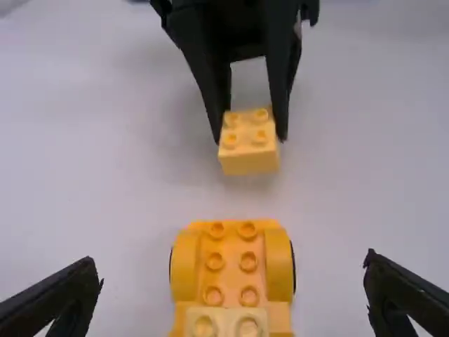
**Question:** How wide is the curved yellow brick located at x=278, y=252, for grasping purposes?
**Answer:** 1.2 centimetres.

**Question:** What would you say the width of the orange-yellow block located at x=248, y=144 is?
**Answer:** 3.2 centimetres.

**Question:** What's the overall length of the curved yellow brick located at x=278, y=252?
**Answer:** 3.2 centimetres.

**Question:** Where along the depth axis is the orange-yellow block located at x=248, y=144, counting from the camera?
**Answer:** 15.0 centimetres.

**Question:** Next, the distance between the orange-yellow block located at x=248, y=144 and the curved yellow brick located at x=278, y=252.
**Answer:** 5.9 centimetres.

